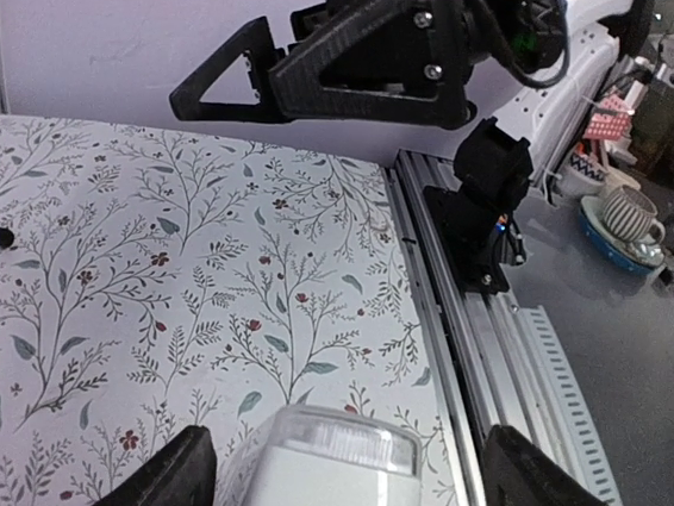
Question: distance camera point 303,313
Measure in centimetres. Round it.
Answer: Roughly 36 centimetres

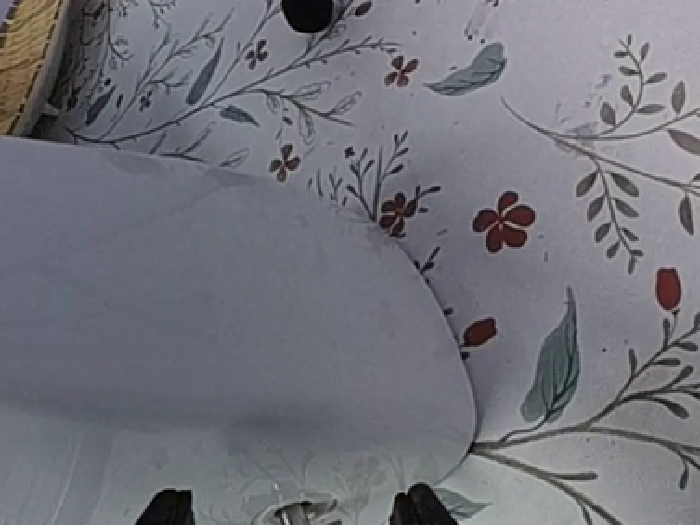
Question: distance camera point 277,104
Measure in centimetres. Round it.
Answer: Roughly 24 centimetres

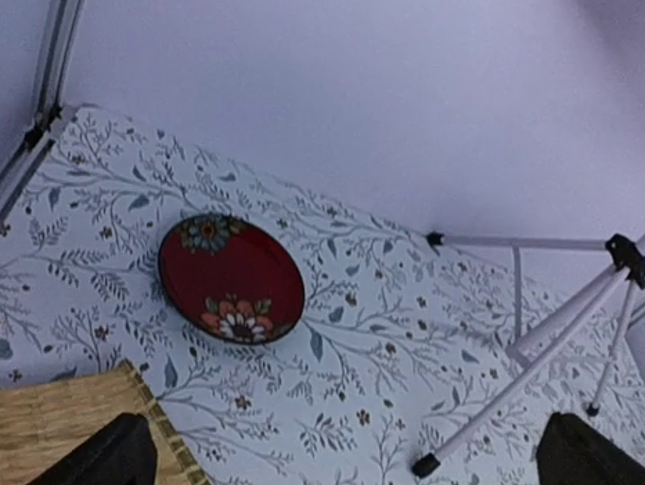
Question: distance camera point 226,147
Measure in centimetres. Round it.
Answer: Roughly 61 centimetres

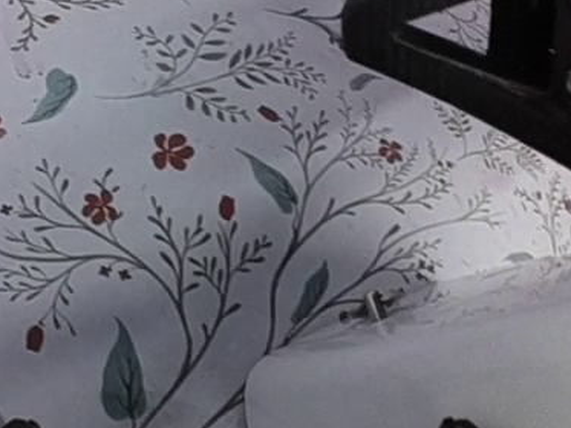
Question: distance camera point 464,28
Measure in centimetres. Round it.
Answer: Roughly 32 centimetres

